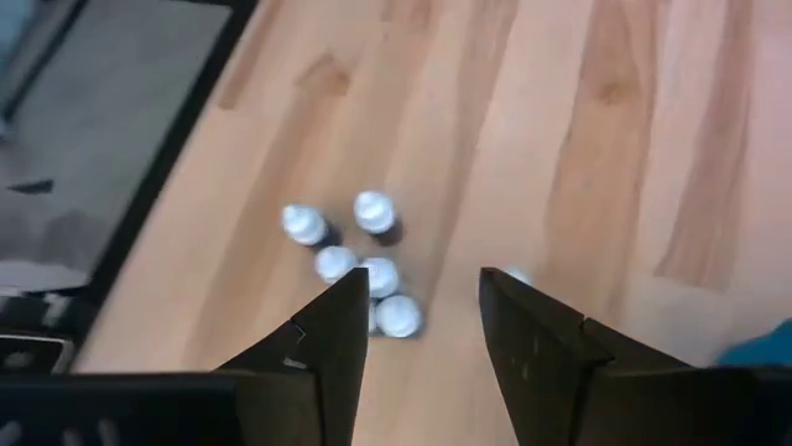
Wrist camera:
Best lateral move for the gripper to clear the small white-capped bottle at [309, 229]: right.
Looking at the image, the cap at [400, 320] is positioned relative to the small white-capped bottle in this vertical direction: down.
